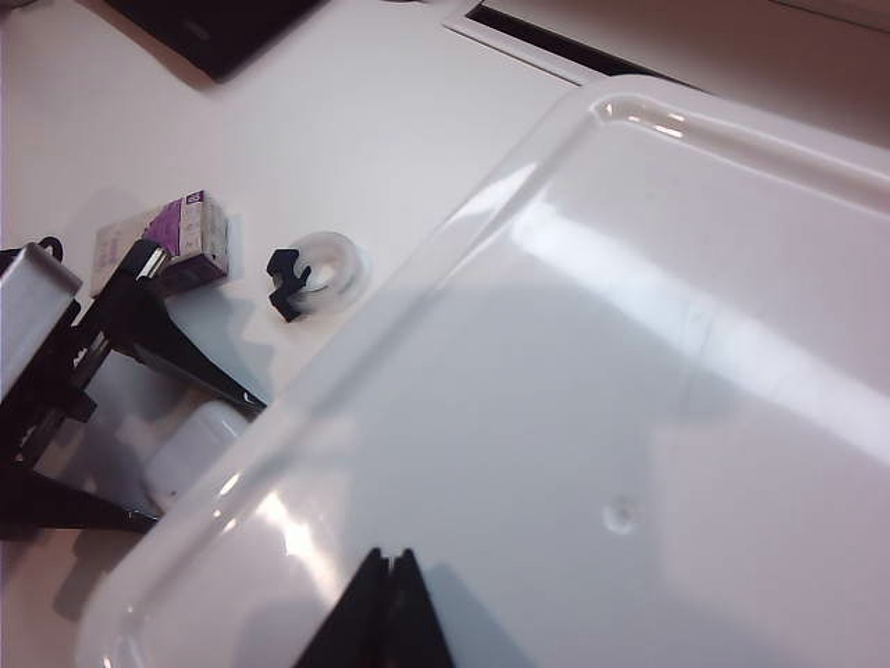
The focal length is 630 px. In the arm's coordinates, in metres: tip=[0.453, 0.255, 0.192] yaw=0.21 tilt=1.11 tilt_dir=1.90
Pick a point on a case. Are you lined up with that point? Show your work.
Case: at (189, 457)
Spot straight below the gripper: (534, 662)
Offset right in the picture ≈ -0.162 m
Offset up in the picture ≈ 0.087 m
Picture right, in the arm's axes = (cos(yaw), sin(yaw)) = (cos(0.21), sin(0.21)) = (0.978, 0.208)
Picture up, in the arm's axes = (-sin(yaw), cos(yaw)) = (-0.208, 0.978)
Move = offset right × picture right + offset up × picture up = -0.162 × (0.978, 0.208) + 0.087 × (-0.208, 0.978) = (-0.177, 0.051) m
Goal = tip + move = (0.453, 0.255) + (-0.177, 0.051) = (0.276, 0.306) m
Length of the move = √((-0.177)² + 0.051²) = 0.184 m
Lined up (within 0.02 m)? 0.184 ≥ 0.02, so no
